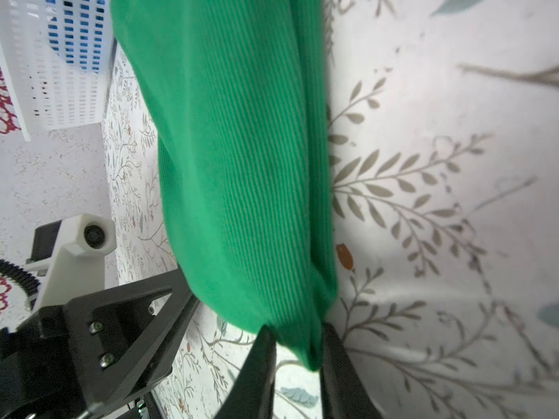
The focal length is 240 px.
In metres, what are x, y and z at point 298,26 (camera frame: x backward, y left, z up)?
(-0.082, -0.007, 0.061)

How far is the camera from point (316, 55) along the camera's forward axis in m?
0.08

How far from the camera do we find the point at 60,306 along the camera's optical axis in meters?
0.16

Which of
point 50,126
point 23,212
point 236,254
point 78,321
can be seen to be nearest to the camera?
point 236,254

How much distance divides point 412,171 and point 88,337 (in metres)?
0.20

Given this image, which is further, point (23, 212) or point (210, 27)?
point (23, 212)

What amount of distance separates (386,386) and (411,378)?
0.43 inches

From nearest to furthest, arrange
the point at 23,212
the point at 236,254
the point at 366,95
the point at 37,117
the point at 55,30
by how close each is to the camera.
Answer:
the point at 366,95 → the point at 236,254 → the point at 55,30 → the point at 37,117 → the point at 23,212

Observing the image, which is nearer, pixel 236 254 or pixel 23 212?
pixel 236 254

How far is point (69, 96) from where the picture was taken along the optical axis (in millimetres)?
377

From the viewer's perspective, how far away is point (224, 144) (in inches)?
3.55

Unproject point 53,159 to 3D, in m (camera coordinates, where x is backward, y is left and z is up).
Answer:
(-0.543, 0.483, 0.103)

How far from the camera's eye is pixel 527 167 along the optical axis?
0.05 metres

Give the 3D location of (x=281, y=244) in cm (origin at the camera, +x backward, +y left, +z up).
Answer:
(-8.6, -0.1, -1.2)

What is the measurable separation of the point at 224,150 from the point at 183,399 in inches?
11.71

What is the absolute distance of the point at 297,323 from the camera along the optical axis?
87 millimetres

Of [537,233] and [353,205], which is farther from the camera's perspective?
[353,205]

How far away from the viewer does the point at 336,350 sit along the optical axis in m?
0.08

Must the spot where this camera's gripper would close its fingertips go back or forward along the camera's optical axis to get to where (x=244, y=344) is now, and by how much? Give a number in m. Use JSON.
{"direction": "forward", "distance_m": 0.057}

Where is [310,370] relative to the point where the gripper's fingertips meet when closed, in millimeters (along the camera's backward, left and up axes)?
(3, -6, -11)

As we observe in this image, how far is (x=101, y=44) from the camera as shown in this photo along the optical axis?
320 mm

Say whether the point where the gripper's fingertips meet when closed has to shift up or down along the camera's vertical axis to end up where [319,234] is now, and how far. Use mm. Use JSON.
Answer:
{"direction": "up", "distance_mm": 40}

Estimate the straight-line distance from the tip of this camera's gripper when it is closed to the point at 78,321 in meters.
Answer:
0.15

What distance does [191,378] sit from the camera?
0.793ft

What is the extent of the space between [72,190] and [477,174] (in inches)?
28.48

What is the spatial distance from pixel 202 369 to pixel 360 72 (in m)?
0.24

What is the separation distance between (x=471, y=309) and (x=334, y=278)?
0.140 feet
